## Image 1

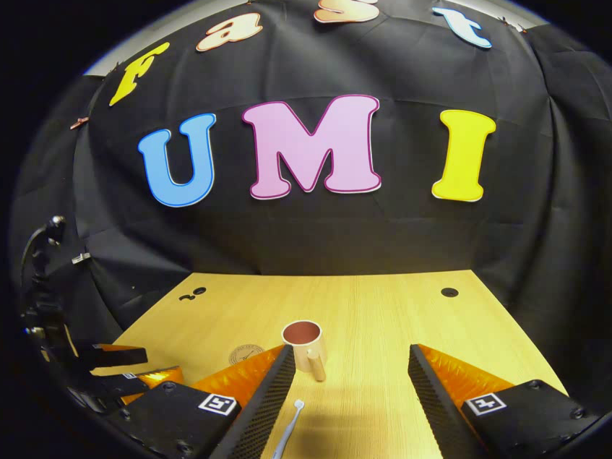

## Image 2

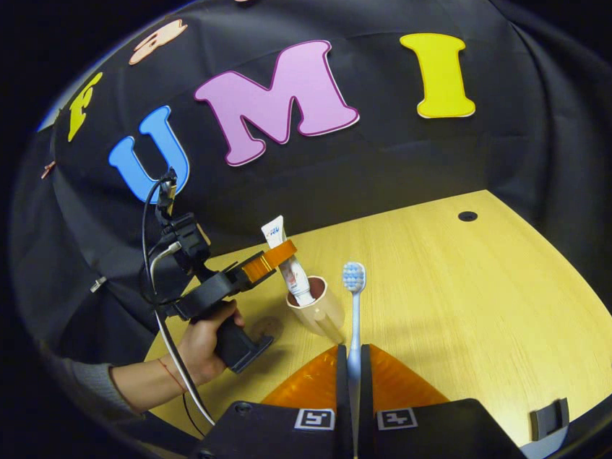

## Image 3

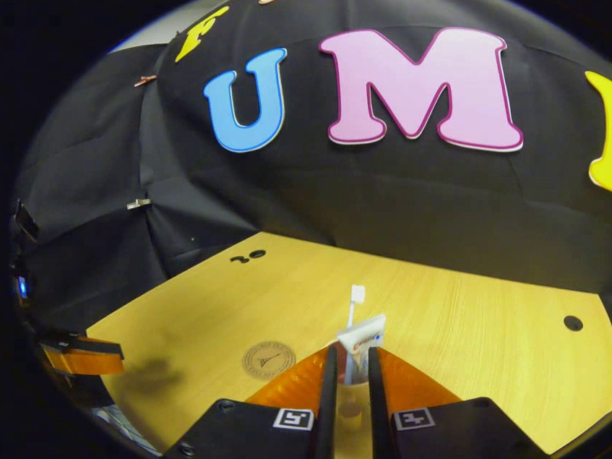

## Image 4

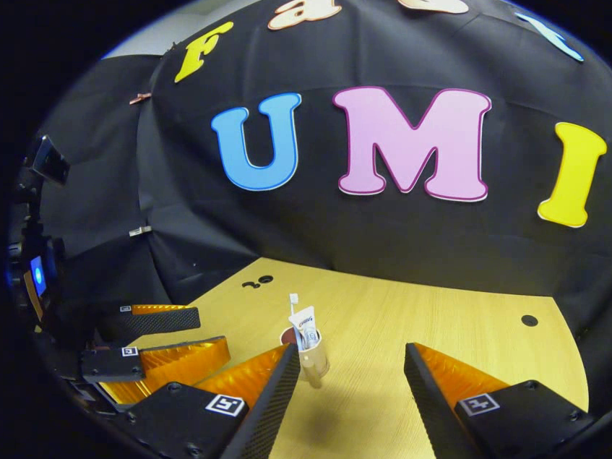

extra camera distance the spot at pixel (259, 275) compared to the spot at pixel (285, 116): 26.6 cm
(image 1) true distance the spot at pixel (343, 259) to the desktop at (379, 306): 21.3 cm
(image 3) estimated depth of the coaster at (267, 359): 31.2 cm
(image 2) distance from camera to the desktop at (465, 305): 29.3 cm
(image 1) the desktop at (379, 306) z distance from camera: 54.9 cm
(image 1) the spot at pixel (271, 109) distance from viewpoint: 55.2 cm
